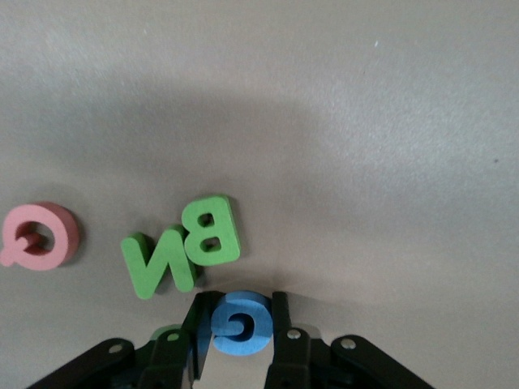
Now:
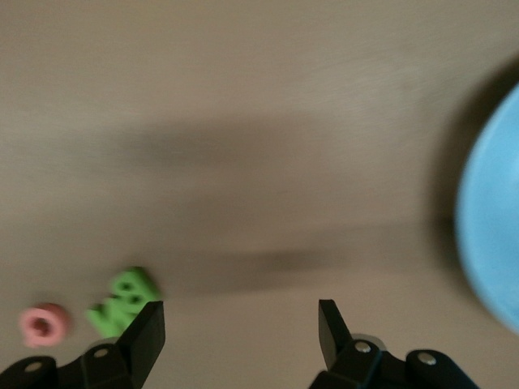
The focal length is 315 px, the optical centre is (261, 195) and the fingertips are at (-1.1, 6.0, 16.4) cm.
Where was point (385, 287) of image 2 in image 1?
out of view
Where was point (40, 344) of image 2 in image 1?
[24, 263]
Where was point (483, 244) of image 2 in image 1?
out of view
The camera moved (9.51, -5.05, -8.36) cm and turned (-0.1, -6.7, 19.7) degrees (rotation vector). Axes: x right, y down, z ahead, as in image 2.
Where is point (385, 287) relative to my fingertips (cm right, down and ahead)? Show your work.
Match in image 1: out of view, so can't triangulate
Estimated depth ≈ 21.7 cm
Right of the camera = (x − centre x) × depth / focal length = (385 − 261) × 21.7 / 315 = 8.5 cm
Down from the camera = (y − centre y) × depth / focal length = (287 − 195) × 21.7 / 315 = 6.3 cm
Offset = (right, down, depth) − fingertips = (8.5, 6.3, 21.7) − (-1.1, 6.0, 16.4) = (9.6, 0.3, 5.3) cm
Would the fingertips close on that exact spot? no
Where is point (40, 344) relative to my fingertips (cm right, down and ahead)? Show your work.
Match in image 1: (24, 263)
Lens distortion: small
Without the rotation = (24, 263) rotated by (0.1, 6.7, -19.7) degrees = (110, 322)
Disparity in x = 110 − 40 = 70 px
Pixels from centre = 110 − 261 = -151 px
Depth = (focal length × move right − pixels from centre × move ahead) / disparity = (315 × 9.51 − (-151) × (-8.36)) / 70 = (2995.65 − 1262.36) / 70 = 1733.29 / 70 = 24.8 cm
Right of the camera ≈ -17.6 cm
Down from the camera ≈ 11.9 cm
Offset = (right, down, depth) − fingertips = (-17.6, 11.9, 24.8) − (-1.1, 6.0, 16.4) = (-16.5, 5.9, 8.4) cm
Would the fingertips close on that exact spot? no
